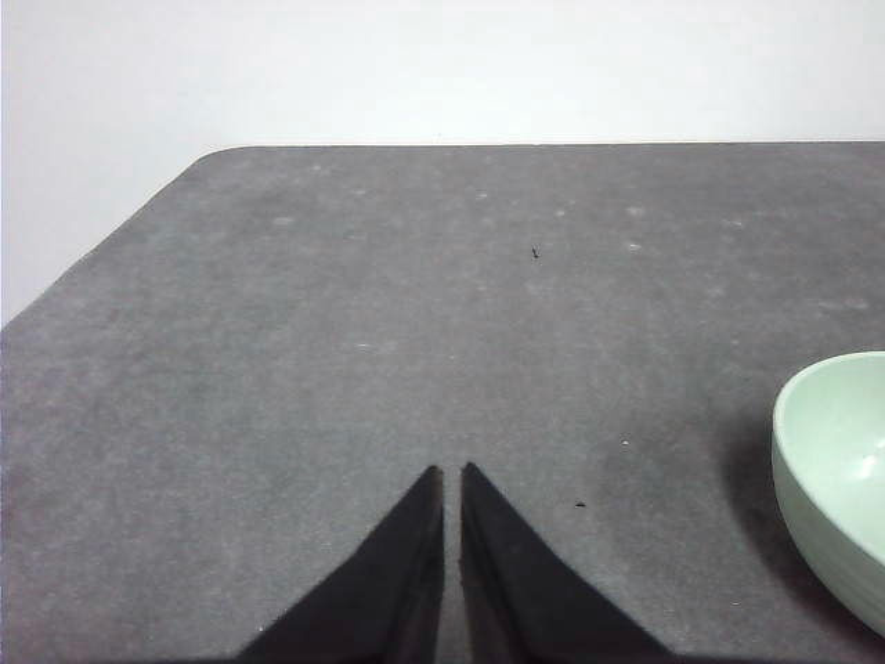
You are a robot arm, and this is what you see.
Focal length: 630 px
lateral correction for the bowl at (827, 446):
right
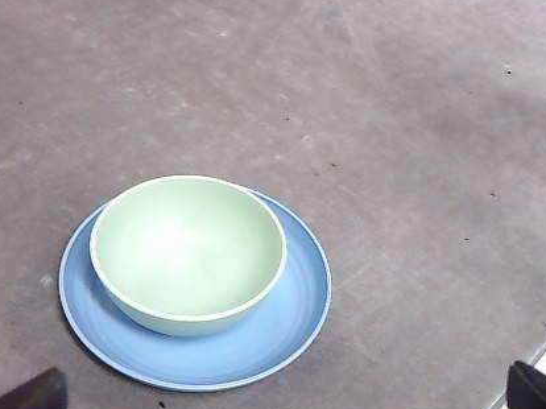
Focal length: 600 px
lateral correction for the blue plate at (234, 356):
left
